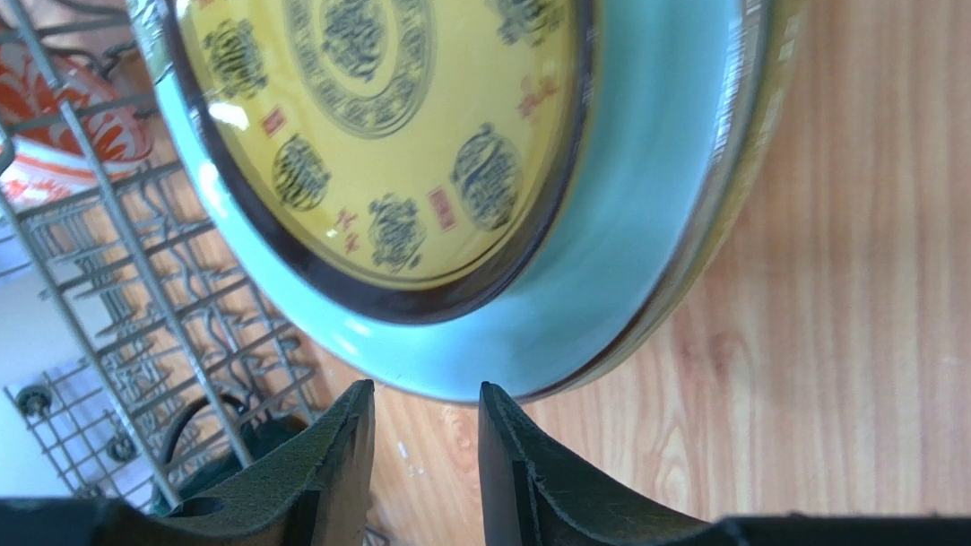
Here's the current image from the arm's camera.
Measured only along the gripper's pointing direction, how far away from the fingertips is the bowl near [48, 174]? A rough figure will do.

11 cm.

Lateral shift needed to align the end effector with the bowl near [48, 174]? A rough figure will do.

Left 15 cm.

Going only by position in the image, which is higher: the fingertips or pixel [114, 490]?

The fingertips.

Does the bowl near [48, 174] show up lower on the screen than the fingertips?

No.

